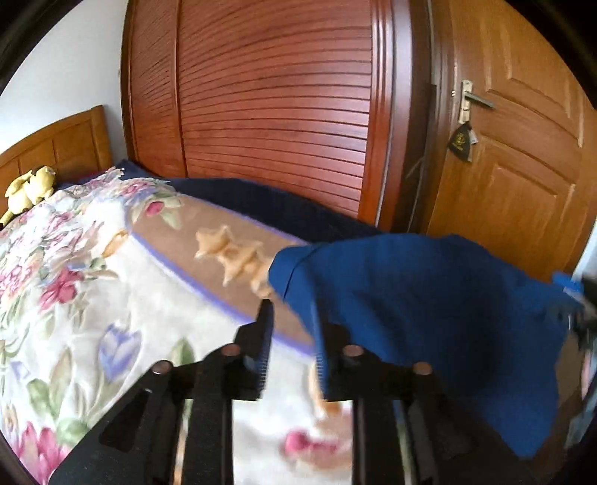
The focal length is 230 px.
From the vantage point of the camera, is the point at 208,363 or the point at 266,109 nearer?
the point at 208,363

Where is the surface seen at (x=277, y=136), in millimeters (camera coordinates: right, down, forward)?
(-33, -246, 452)

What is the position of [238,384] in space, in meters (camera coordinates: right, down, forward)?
(-0.020, 0.049, 0.073)

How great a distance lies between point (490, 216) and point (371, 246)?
0.704 meters

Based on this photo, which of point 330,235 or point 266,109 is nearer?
point 330,235

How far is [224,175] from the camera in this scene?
61.2 cm

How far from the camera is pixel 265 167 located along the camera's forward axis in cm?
51.3

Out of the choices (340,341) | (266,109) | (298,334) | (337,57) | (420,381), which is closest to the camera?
(420,381)

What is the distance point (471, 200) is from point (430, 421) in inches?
34.14

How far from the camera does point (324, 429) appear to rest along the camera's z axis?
0.164 metres

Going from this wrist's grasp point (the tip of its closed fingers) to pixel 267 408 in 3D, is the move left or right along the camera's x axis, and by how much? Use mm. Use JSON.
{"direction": "left", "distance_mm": 25}

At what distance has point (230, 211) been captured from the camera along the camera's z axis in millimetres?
404

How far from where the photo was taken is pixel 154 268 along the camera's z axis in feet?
1.094

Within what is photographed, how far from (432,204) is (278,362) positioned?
0.799m

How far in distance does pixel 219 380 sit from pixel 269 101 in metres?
0.504

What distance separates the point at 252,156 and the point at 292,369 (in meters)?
0.474

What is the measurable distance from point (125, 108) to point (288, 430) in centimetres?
148.1

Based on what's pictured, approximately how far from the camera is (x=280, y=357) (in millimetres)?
231

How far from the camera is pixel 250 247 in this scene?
35.1cm

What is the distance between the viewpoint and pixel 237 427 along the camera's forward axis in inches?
6.71

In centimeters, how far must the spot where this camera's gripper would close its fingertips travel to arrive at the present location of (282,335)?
13.6

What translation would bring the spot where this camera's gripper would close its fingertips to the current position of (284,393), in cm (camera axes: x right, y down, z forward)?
(-0.8, 10.7, 6.8)

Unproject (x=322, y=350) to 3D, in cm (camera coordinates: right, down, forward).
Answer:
(1.2, 3.9, 8.5)

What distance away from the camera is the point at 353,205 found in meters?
0.434

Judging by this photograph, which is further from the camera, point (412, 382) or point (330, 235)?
point (330, 235)

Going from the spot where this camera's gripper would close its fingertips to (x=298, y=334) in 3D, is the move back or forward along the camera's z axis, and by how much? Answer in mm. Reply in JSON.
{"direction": "forward", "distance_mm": 120}

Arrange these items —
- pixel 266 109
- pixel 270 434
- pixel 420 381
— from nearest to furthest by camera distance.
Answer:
pixel 420 381, pixel 270 434, pixel 266 109
